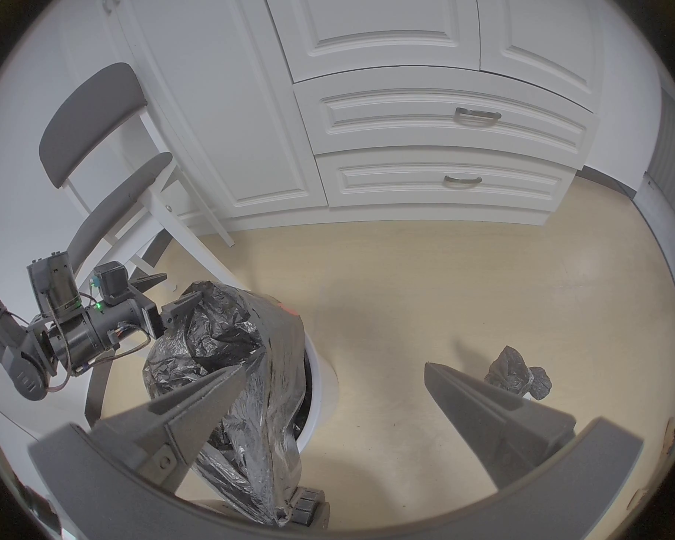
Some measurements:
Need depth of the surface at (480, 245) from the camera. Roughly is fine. ~0.51 meters
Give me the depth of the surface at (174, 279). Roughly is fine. ~0.70 meters
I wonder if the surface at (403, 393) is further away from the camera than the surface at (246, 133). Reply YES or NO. NO
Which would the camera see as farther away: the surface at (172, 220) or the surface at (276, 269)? the surface at (276, 269)
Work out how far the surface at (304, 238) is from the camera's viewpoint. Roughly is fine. ~0.66 meters
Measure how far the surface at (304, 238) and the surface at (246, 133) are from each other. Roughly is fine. ~0.38 meters
